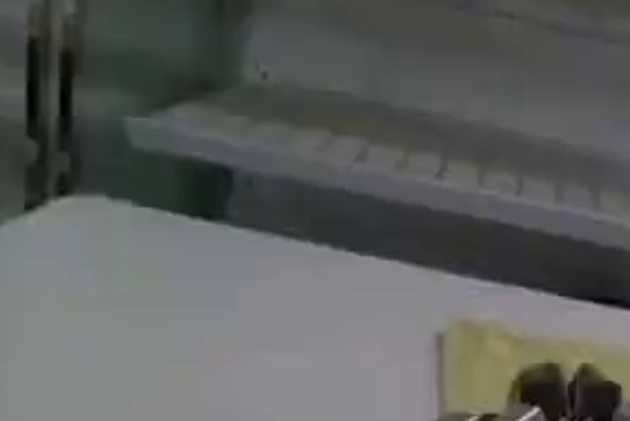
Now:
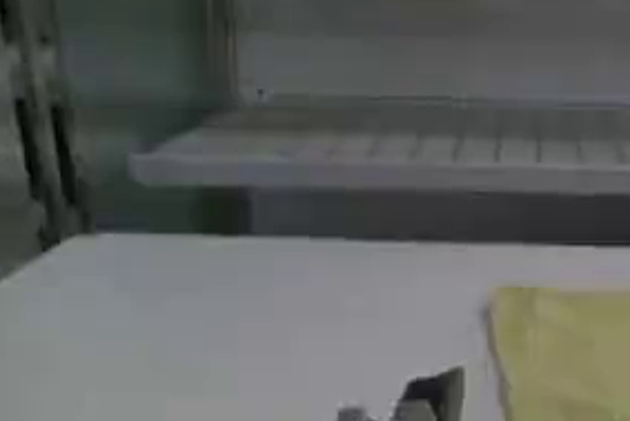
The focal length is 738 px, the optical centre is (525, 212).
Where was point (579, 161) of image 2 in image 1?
[557, 202]
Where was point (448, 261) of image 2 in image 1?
[414, 284]
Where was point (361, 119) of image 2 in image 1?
[357, 121]
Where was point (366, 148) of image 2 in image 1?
[356, 151]
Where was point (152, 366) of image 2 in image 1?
[125, 336]
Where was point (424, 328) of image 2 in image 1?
[380, 345]
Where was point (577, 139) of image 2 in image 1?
[559, 179]
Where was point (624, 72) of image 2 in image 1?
[616, 123]
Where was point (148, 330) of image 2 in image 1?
[125, 301]
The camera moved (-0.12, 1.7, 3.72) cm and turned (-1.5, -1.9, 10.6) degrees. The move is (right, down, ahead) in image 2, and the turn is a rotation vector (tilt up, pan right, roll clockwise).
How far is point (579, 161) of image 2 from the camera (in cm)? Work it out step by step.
In image 1: (557, 202)
Lens distortion: small
With the camera's turn undone = (557, 202) rotated by (1.5, 1.9, -10.6) degrees = (577, 175)
Shift in y = 175 - 161 = 14 px
Pixels from centre = 175 - 212 = -37 px
Depth = (focal length * move down - pixels from centre * move ahead) / shift = (738 * 1.7 - (-37) * 3.72) / 14 = (1254.6 - (-137.64)) / 14 = 1392.24 / 14 = 99.4 cm
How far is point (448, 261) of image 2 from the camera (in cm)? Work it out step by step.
In image 1: (414, 284)
Lens distortion: small
With the camera's turn undone = (414, 284) rotated by (1.5, 1.9, -10.6) degrees = (452, 281)
Shift in y = 281 - 261 = 20 px
Pixels from centre = 281 - 212 = 69 px
Depth = (focal length * move down - pixels from centre * move ahead) / shift = (738 * 1.7 - 69 * 3.72) / 20 = (1254.6 - 256.68) / 20 = 997.92 / 20 = 49.9 cm
